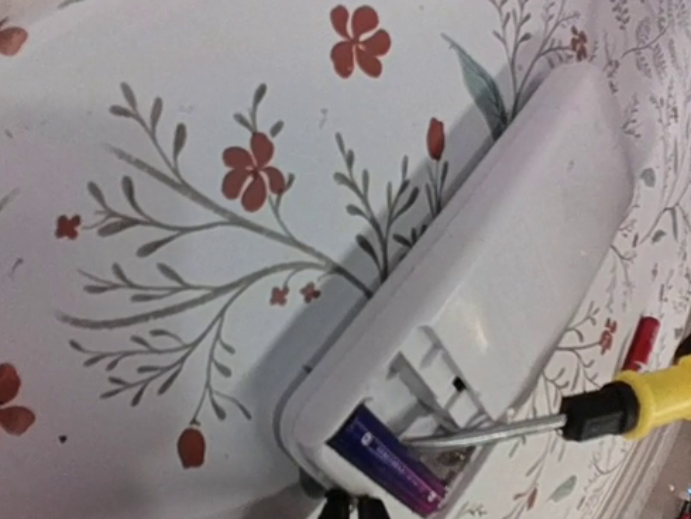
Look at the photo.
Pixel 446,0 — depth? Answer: Pixel 446,0 appears at a camera distance of 4.1 inches.
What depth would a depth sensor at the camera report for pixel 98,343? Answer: The z-distance from the camera to pixel 98,343 is 2.6 inches.
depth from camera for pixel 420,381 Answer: Pixel 420,381 lies at roughly 3.6 inches from the camera.
